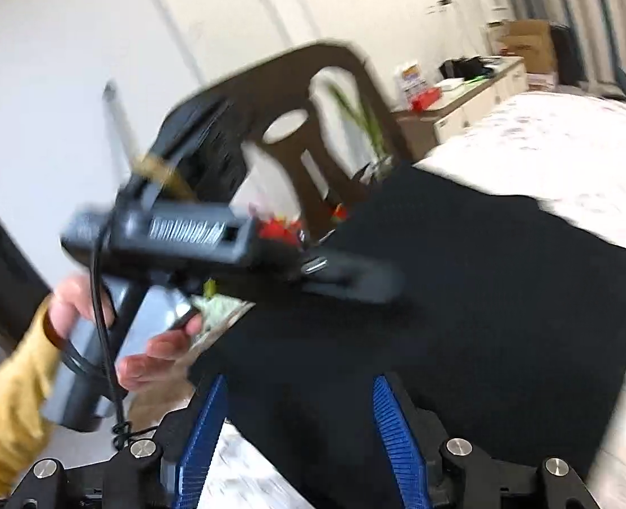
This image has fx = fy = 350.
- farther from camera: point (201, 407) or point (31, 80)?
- point (31, 80)
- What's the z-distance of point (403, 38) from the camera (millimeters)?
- roughly 1773 mm
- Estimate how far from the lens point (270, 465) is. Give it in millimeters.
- roughly 139 mm
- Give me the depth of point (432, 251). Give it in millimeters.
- roughly 202 mm
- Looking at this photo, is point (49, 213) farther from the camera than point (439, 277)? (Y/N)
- Y
